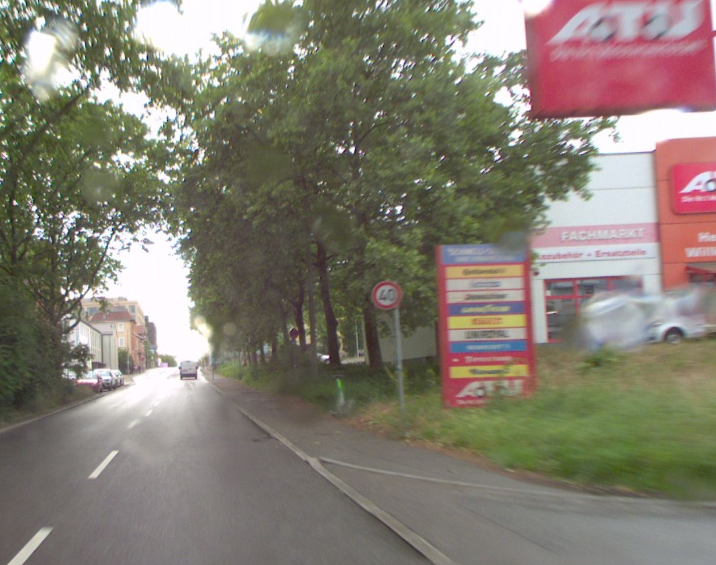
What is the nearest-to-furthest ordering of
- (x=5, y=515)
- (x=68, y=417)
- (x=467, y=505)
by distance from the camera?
(x=5, y=515) → (x=467, y=505) → (x=68, y=417)

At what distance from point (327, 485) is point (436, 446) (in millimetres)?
3264

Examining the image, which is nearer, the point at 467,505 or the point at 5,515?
the point at 5,515

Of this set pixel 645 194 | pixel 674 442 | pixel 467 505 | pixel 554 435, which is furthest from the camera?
pixel 645 194

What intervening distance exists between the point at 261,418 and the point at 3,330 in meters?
7.52

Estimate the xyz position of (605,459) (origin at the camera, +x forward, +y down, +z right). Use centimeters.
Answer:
(848, 209, 275)

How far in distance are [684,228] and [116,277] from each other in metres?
28.1

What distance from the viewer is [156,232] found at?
31.2 meters

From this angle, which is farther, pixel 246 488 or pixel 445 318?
pixel 445 318

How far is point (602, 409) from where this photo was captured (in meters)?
11.5

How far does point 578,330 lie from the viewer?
24.9 meters

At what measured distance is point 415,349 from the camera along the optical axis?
1583 inches

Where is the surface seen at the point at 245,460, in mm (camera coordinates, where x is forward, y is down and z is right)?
(10309, 2838, -1837)

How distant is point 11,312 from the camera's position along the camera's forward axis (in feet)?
50.9

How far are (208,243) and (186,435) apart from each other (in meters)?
18.3

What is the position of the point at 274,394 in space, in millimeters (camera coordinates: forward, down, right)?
(29455, 4986, -3872)

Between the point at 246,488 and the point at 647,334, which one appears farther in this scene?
the point at 647,334

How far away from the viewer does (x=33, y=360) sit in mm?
18347

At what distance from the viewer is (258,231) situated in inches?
855

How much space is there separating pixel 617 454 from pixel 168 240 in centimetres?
2837

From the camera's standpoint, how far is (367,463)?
9.51 m

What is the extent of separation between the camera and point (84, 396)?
95.5 feet

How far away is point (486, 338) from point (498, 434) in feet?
15.8
